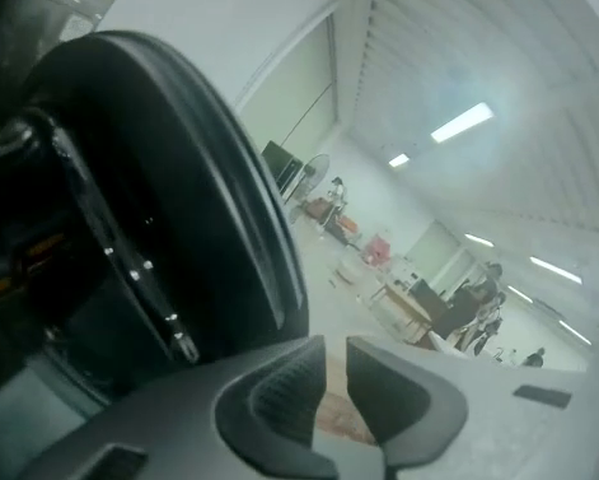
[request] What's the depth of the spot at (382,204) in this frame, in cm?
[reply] 518.9 cm.
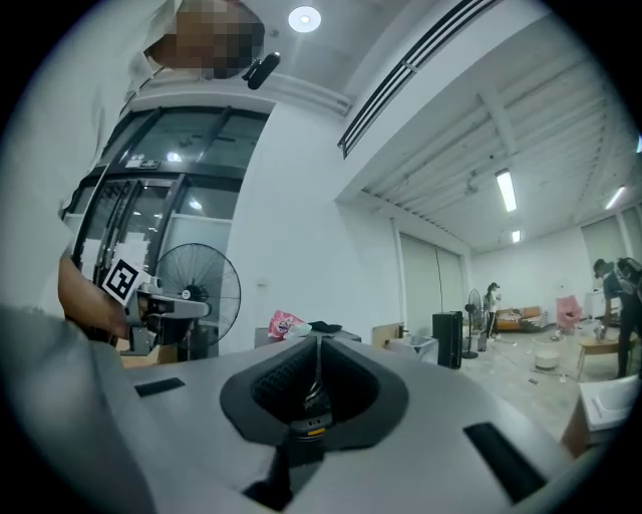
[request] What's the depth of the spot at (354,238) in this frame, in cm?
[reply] 206.7 cm.
